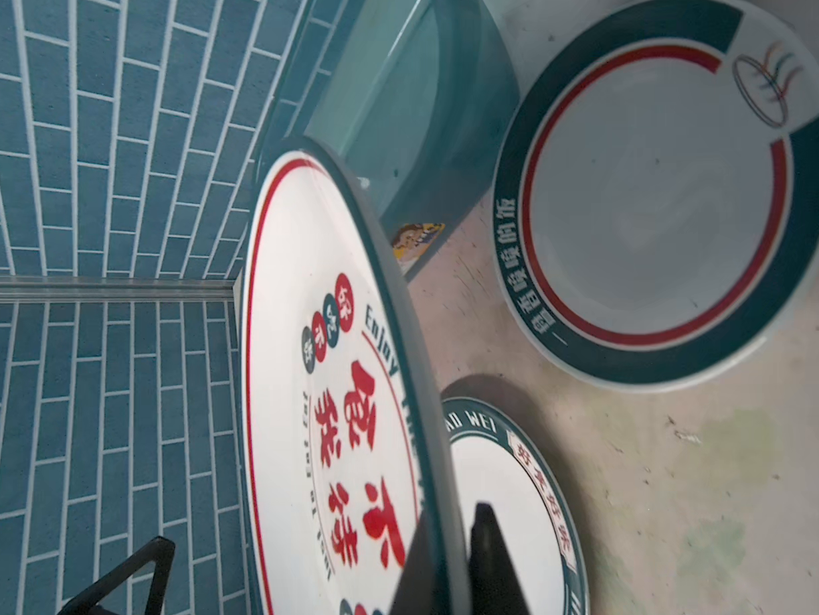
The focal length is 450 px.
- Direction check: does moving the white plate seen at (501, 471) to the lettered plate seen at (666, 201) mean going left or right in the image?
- Right
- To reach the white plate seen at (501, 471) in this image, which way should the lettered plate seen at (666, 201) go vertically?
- Down
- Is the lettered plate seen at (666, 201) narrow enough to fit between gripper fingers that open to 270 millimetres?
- Yes
